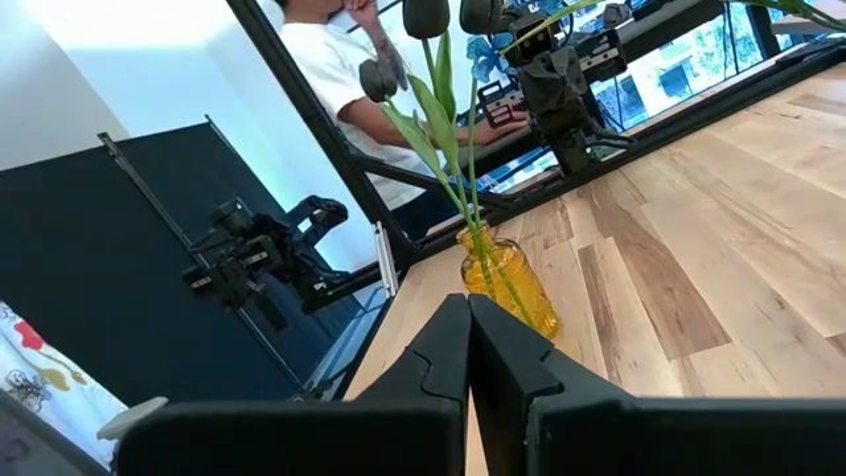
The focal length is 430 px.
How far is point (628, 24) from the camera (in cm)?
103.2
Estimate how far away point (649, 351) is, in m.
0.332
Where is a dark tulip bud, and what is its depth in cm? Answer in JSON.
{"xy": [421, 28], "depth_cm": 30.4}
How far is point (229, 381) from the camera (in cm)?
213.7
